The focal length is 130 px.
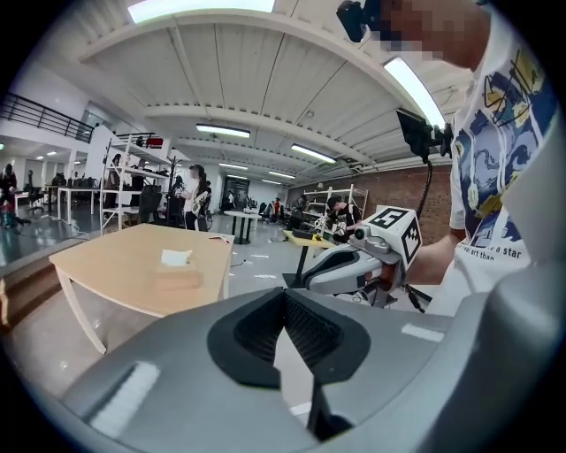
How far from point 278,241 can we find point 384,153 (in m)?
3.75

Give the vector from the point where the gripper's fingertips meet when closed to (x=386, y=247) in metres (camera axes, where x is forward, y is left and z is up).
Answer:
(0.042, -0.132, 0.023)

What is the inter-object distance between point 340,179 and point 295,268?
12.134 feet

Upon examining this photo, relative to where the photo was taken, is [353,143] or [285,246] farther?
[285,246]

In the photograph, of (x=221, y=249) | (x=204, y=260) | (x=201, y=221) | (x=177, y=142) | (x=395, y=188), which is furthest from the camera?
(x=177, y=142)

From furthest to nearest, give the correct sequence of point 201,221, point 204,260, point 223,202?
point 223,202 → point 201,221 → point 204,260

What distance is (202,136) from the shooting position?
324.9cm

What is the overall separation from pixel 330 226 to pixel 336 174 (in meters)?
1.94

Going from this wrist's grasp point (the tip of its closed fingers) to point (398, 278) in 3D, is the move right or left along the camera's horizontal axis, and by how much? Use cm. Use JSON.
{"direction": "right", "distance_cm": 15.0}

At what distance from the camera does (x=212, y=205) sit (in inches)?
195.05

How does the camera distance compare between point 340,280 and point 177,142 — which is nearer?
point 340,280

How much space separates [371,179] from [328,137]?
1.70 meters

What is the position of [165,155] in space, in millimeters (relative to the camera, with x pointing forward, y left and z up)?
(2907, 3404, 2039)

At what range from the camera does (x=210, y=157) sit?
4618 millimetres

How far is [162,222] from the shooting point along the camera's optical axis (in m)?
2.19

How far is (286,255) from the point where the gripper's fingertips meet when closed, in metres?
3.00

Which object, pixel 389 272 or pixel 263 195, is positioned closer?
pixel 389 272

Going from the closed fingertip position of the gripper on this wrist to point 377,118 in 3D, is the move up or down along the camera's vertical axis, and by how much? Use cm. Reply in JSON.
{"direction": "up", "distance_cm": 180.1}

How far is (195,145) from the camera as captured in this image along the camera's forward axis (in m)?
3.51

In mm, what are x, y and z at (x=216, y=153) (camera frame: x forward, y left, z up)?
(4480, 2530, 2745)

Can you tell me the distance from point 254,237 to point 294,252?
137.6 centimetres

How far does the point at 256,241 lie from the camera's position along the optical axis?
3650mm

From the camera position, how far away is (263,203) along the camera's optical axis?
16.700 ft

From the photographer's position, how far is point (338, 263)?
202 mm

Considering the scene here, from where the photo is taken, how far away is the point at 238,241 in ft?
11.13

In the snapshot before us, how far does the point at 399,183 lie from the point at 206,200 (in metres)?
4.02

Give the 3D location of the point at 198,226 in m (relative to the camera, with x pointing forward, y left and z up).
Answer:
(1.961, 1.353, -0.022)
